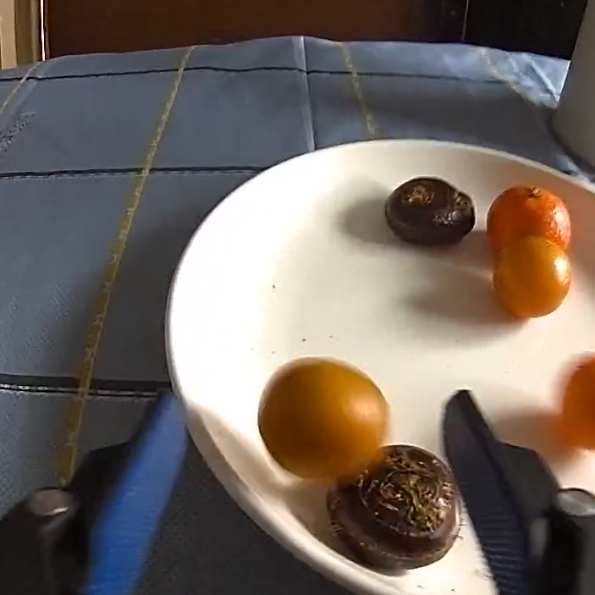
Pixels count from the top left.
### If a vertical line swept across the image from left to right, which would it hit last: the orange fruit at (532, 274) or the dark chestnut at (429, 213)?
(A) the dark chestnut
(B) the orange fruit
B

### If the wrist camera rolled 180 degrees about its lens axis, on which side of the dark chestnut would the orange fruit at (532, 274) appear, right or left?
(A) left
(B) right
A

